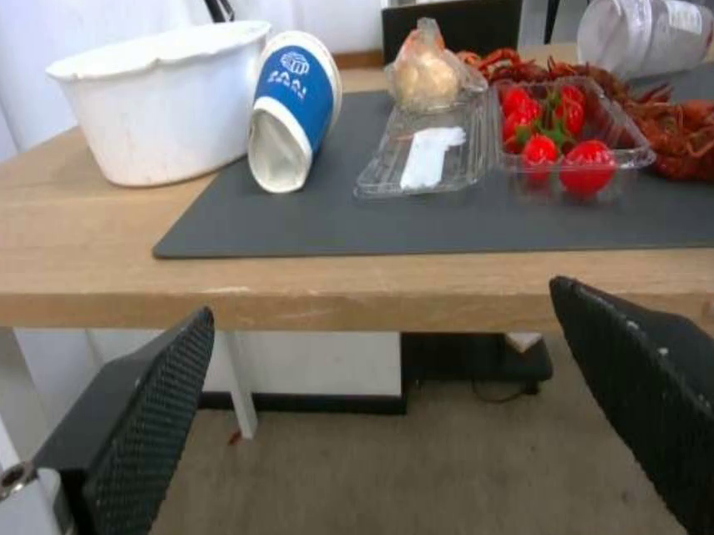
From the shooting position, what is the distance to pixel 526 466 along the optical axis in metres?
1.006

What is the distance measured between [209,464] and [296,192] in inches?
35.34

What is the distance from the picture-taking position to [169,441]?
0.091m

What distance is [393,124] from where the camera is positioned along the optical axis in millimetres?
454

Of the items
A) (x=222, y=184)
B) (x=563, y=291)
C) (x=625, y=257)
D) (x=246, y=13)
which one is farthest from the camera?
(x=246, y=13)

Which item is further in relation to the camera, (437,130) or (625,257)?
(437,130)

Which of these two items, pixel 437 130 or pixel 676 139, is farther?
pixel 437 130

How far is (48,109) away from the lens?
3.176 feet

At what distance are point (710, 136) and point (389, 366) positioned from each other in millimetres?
857

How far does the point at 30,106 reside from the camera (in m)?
0.971

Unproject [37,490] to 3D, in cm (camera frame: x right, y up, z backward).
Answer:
(-4.9, -2.6, -6.0)

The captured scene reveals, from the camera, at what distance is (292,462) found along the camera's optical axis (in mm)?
1057

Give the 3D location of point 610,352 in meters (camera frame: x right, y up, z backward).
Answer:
(0.060, -0.015, -0.097)

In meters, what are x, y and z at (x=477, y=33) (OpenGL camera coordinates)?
(0.202, 0.295, -0.691)

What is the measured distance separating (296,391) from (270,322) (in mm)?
937

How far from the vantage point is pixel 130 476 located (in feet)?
0.249

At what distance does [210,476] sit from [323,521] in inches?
12.67

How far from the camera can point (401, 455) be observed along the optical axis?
105.0cm

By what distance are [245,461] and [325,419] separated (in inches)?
9.04

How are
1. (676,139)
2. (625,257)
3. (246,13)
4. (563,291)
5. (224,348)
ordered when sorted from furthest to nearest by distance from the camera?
1. (224,348)
2. (246,13)
3. (676,139)
4. (625,257)
5. (563,291)

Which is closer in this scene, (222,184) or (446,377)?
(222,184)

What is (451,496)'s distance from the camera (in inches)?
38.04
